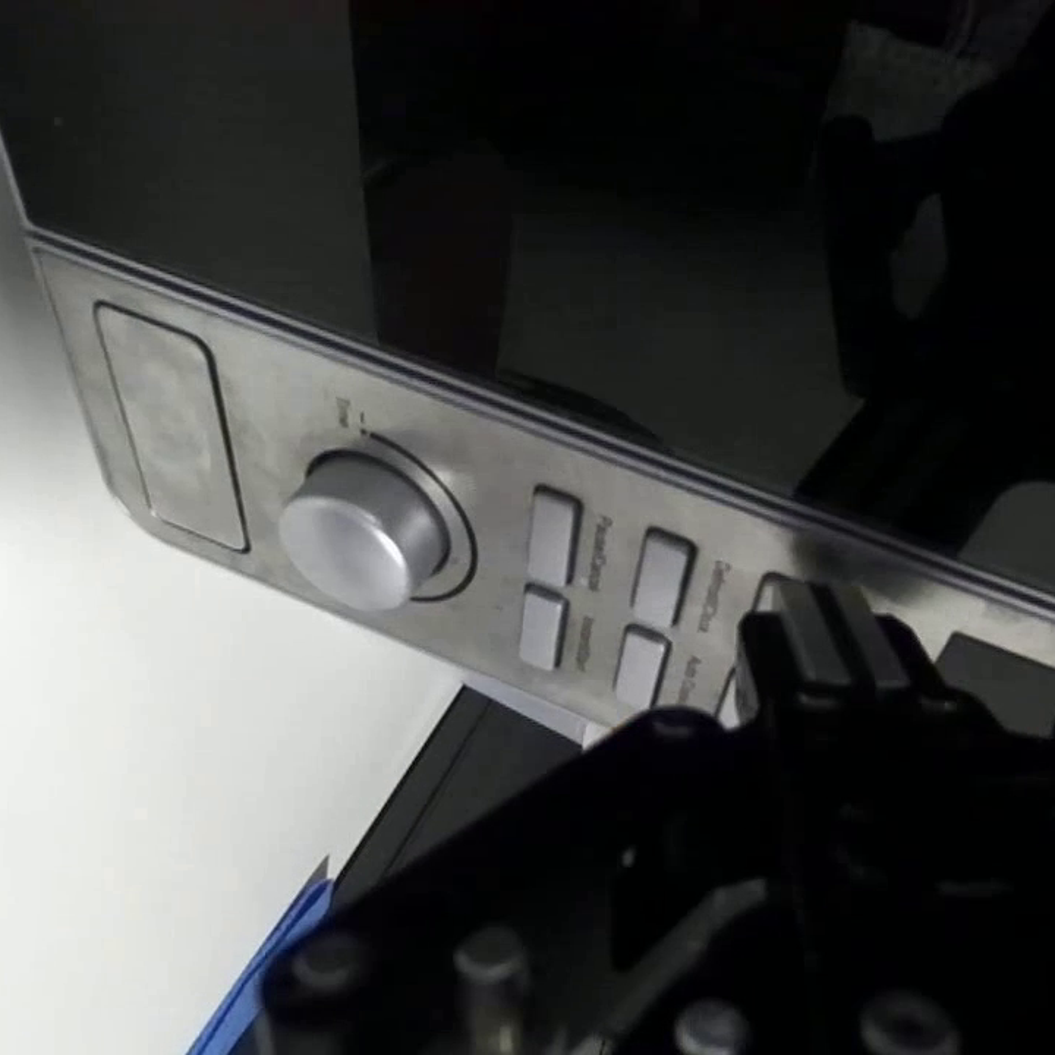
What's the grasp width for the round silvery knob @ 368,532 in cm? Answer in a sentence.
Measured across, the round silvery knob @ 368,532 comes to 2.9 centimeters.
